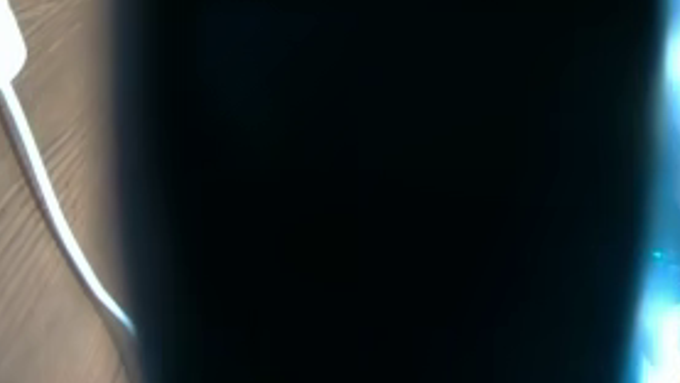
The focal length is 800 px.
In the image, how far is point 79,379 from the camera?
2.175 feet

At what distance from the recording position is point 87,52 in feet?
2.384

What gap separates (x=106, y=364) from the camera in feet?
2.321

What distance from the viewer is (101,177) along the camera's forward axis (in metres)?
0.734
